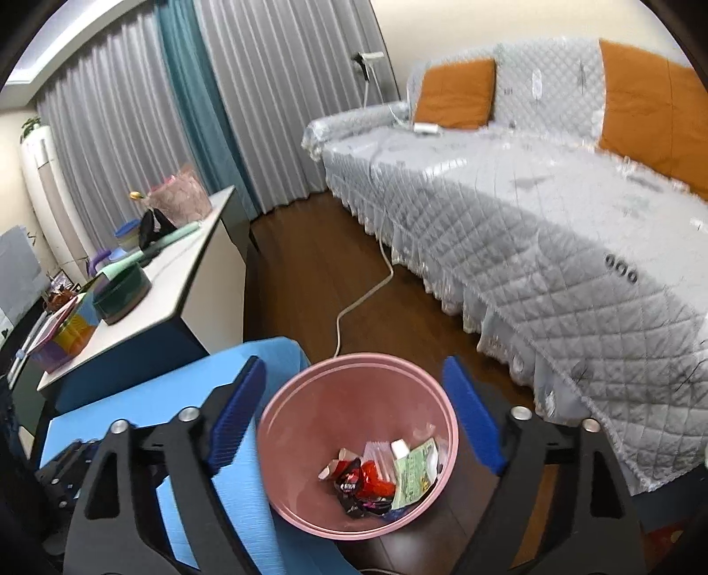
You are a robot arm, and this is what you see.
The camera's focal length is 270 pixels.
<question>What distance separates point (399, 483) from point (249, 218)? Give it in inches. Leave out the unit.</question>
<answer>83.4</answer>
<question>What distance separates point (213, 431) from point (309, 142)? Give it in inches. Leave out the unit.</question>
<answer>69.4</answer>
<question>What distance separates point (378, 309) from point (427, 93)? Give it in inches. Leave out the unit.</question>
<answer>45.9</answer>
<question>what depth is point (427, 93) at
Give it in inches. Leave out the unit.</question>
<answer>44.0</answer>
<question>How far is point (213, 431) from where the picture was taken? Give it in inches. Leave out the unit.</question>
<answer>2.5</answer>
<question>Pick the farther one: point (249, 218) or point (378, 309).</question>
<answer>point (249, 218)</answer>
